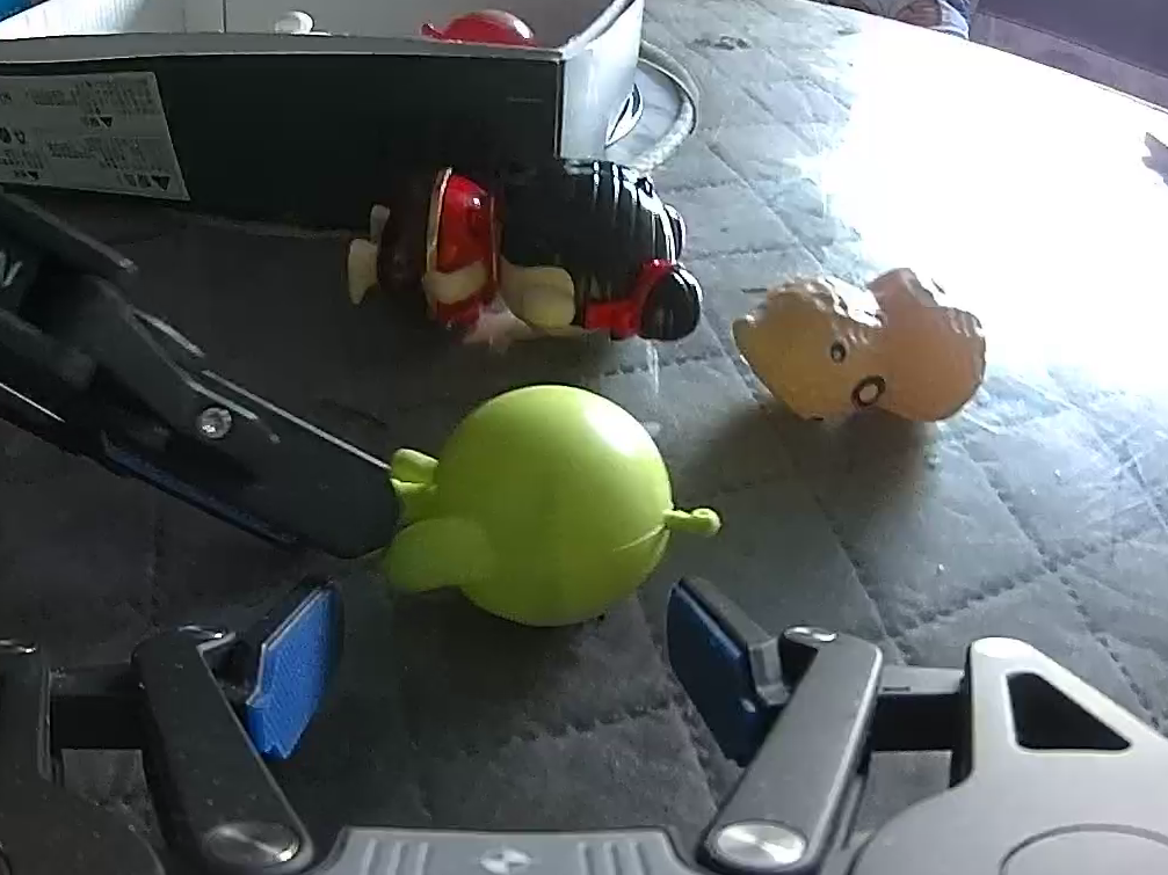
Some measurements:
Hey, can you tell me if the toy is wider than 7.9 centimetres?
Answer: No.
which way does the open cardboard box at <297, 102> need to move to get to the toy? left or right?
Answer: right
Depth check: is the toy closer to or farther from the camera than the open cardboard box at <297, 102> is? Answer closer or farther.
Answer: closer
How far should the quilted grey table cover at <1086, 510> move left/right, up/down and forward/back, in the camera's frame, to reach where the open cardboard box at <297, 102> is? (Unit: cm) Use signs: + is right and down and forward.
Answer: [-23.9, -13.3, 7.2]
Vertically in the frame, which direction is the open cardboard box at <297, 102> from the toy: down or up?
Answer: up
